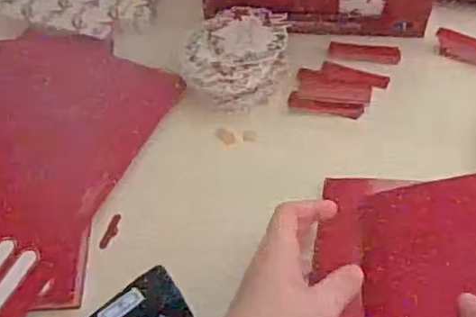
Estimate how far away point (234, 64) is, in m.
0.499
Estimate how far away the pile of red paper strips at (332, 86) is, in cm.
51.8
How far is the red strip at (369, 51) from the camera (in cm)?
54.0
